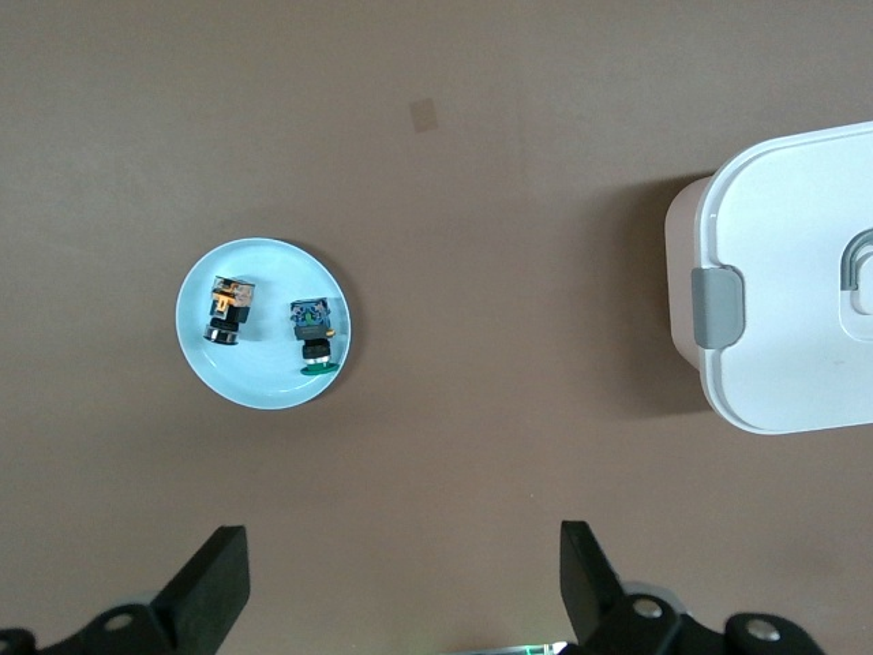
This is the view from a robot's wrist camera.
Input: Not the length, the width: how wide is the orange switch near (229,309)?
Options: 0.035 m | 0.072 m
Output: 0.035 m
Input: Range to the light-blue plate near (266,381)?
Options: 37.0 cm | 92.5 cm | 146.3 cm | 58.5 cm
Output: 58.5 cm
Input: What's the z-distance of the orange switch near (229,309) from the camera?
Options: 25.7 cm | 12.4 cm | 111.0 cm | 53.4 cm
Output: 53.4 cm
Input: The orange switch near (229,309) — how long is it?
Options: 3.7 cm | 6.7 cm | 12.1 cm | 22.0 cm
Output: 6.7 cm
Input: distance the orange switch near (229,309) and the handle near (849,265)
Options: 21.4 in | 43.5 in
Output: 21.4 in
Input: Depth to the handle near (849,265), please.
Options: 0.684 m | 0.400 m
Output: 0.400 m
